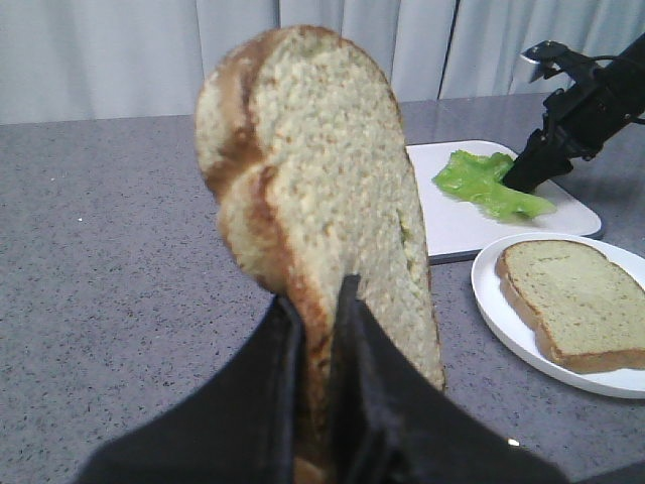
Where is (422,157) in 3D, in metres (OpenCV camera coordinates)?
(0.130, -0.081, 0.645)

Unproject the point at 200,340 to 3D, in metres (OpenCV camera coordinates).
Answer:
(-0.093, 0.091, 0.374)

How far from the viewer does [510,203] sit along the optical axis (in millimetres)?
516

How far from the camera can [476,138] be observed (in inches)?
28.24

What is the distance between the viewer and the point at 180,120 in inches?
28.87

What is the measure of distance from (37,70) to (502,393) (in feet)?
2.234

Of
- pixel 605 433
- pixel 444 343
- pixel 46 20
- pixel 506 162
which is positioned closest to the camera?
pixel 605 433

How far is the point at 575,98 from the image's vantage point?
0.489 metres

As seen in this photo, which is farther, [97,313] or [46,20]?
[46,20]

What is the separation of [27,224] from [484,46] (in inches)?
28.30

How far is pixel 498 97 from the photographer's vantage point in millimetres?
875

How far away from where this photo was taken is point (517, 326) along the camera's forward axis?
15.34 inches

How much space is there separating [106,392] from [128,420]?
30mm

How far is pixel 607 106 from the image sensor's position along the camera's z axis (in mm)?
472

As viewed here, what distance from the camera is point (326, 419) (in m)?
0.108

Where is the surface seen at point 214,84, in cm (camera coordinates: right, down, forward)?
(-2.5, -3.2, 11.6)

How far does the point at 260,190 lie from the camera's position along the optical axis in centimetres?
10.9

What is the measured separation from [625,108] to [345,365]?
19.04 inches

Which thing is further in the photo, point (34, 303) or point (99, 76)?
point (99, 76)

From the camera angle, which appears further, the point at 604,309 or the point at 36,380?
the point at 604,309

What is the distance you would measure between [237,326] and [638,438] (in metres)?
0.284

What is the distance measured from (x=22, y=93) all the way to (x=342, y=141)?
699mm

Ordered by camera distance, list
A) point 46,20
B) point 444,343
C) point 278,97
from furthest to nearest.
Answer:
point 46,20
point 444,343
point 278,97
